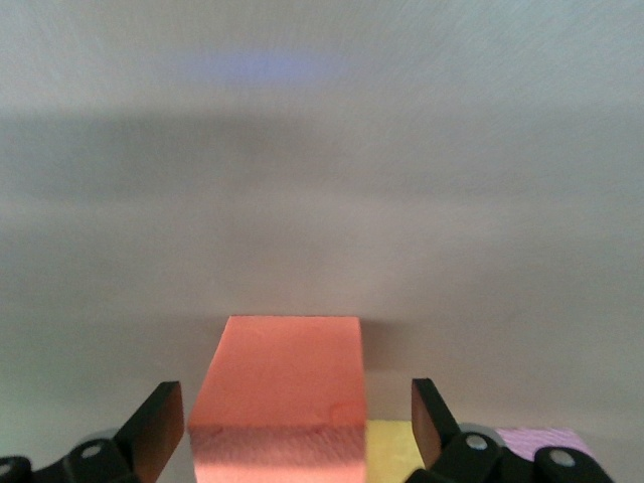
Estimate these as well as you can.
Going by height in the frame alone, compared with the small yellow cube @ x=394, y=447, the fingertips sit higher.
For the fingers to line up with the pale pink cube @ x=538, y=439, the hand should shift 0.123 m to the right.
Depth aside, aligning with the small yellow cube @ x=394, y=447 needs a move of 0.045 m to the right and 0.042 m down.
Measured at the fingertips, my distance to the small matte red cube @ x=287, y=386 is 0.029 m.
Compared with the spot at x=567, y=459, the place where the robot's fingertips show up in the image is higher.
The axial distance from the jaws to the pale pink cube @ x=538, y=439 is 0.031 m.
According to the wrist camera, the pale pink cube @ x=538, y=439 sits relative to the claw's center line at 0.047 m down.
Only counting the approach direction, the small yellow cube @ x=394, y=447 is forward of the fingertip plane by 0.020 m.
